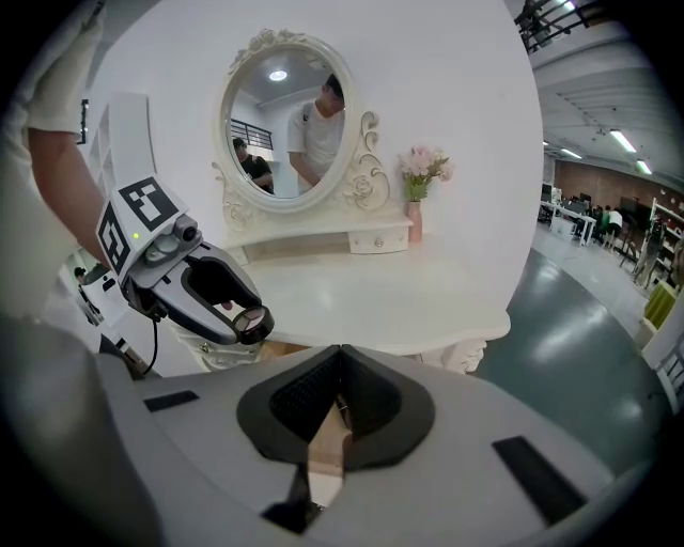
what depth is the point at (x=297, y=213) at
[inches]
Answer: Looks like 21.4 inches.
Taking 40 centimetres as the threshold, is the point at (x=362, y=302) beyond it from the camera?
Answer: Nope
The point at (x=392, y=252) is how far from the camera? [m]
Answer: 0.461 metres or so.
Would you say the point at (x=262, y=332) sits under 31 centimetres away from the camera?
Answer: Yep
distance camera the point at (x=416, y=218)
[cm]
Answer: Roughly 46.9 centimetres.
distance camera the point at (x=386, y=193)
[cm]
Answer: Roughly 47.5 centimetres from the viewpoint.
